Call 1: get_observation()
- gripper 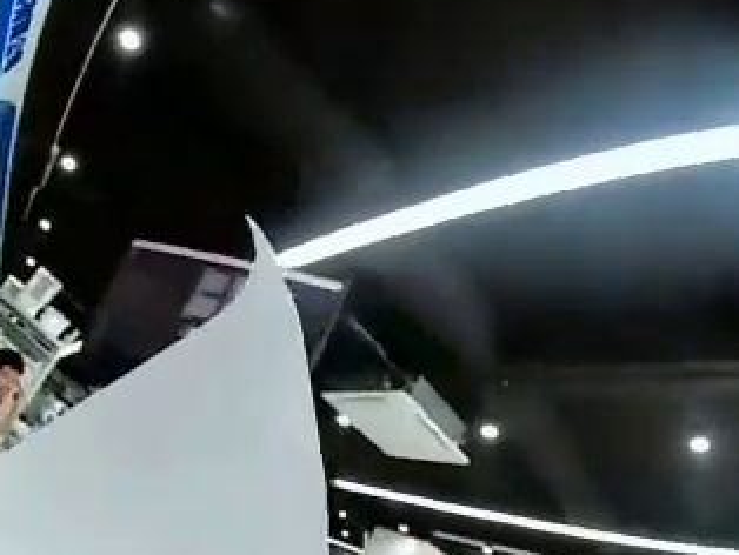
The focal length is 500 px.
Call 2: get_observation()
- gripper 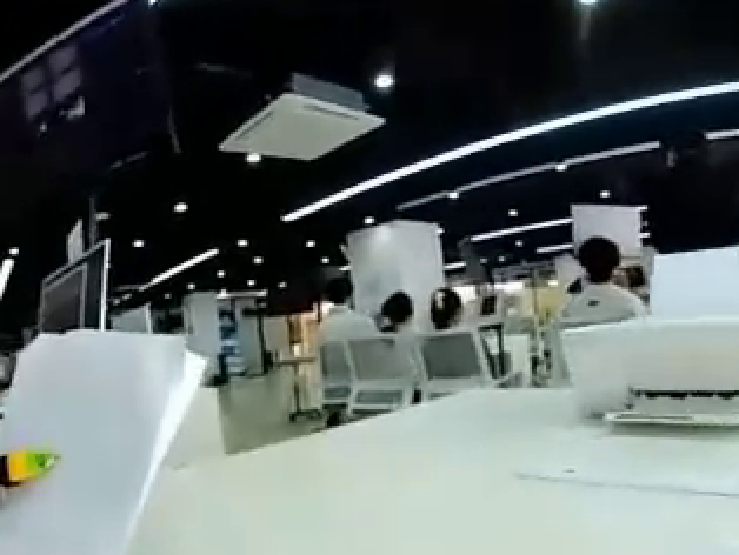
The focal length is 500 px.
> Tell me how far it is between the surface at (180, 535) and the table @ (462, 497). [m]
0.28 metres
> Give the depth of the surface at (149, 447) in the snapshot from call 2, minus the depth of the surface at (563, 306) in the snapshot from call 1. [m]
-2.22 metres
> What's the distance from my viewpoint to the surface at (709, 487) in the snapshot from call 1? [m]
2.74 metres
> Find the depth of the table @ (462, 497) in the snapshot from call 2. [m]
0.45 metres
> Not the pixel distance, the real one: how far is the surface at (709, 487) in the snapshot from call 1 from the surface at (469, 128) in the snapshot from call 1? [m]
2.96 metres
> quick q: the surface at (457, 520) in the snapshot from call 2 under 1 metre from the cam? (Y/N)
Y
